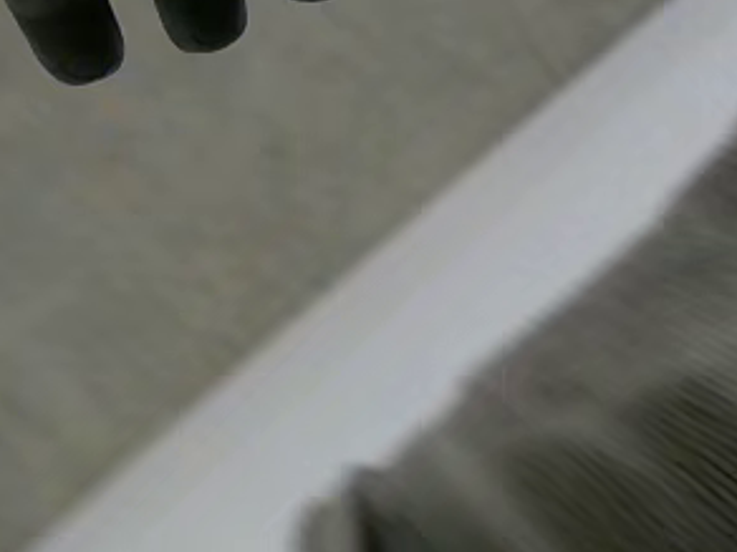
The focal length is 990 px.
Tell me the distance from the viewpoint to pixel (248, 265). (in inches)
around 28.4 in

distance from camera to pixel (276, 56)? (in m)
around 0.708 m

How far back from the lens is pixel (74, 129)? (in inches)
around 27.0 in

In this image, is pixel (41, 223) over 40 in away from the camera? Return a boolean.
false

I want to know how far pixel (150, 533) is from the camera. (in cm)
around 58.2 cm

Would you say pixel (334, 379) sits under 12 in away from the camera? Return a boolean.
false

